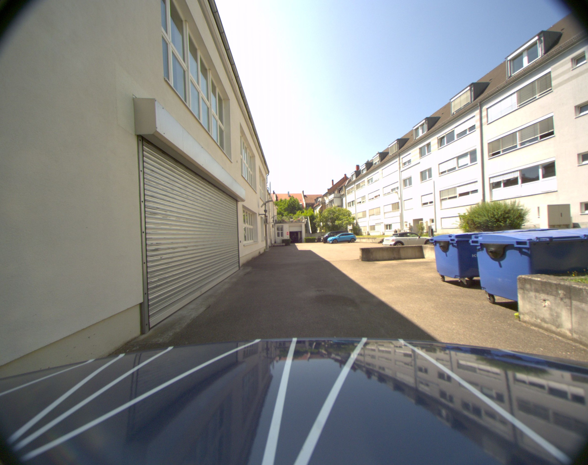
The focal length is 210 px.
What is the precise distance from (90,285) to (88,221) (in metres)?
0.78

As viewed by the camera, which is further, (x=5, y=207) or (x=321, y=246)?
(x=321, y=246)

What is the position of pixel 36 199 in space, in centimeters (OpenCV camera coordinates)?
(-253, -35, 202)

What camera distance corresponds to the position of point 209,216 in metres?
6.19

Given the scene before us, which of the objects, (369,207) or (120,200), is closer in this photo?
(120,200)

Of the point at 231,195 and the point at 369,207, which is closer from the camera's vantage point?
the point at 231,195

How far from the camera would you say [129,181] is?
3.18 metres

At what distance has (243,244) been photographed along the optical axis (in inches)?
418

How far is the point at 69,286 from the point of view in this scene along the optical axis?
2285 mm

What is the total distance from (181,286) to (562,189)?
2267 centimetres

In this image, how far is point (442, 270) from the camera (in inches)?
216

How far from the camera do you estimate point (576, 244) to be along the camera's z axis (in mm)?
3186

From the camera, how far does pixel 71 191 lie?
235 centimetres

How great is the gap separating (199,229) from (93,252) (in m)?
2.96

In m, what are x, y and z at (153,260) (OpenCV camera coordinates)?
(-2.54, 0.47, 3.70)

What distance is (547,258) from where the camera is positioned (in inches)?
120

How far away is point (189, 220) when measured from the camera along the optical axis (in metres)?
5.14

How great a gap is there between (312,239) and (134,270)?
34291 mm

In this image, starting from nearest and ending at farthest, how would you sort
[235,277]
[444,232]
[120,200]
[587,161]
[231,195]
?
1. [120,200]
2. [231,195]
3. [235,277]
4. [587,161]
5. [444,232]

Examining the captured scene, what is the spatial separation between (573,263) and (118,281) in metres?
6.64

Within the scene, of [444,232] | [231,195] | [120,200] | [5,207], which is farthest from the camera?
[444,232]

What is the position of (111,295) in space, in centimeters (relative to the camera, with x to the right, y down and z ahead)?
(-248, 82, 280)

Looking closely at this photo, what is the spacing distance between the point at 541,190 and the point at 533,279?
18.9 meters
